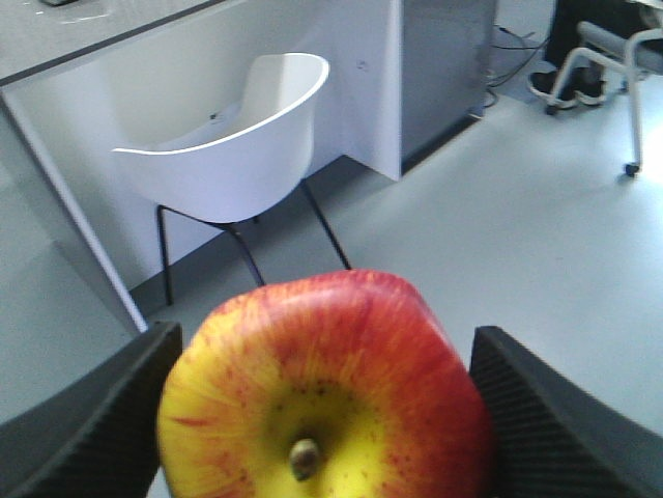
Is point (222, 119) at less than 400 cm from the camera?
yes
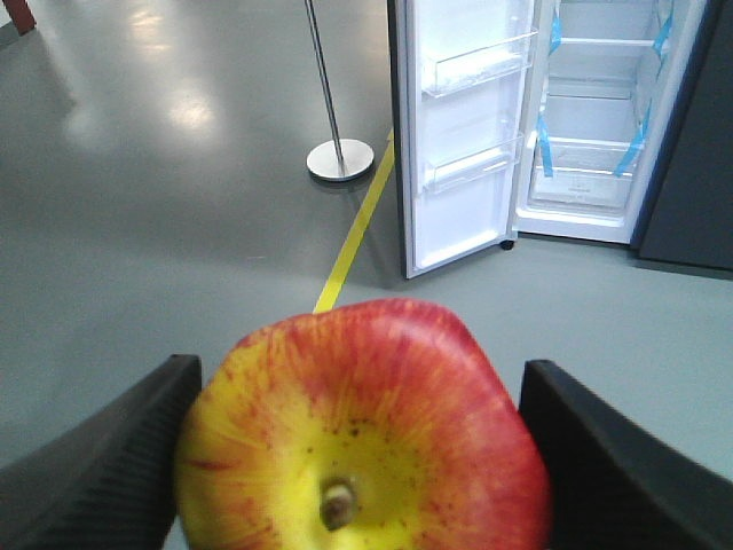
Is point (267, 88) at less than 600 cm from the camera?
yes
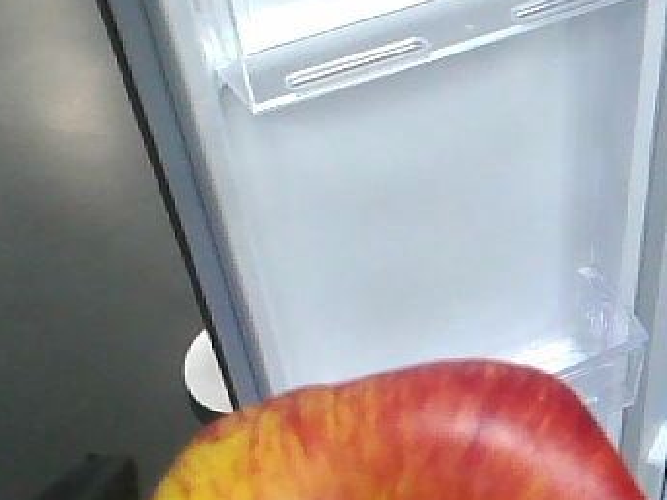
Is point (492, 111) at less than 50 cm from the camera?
no
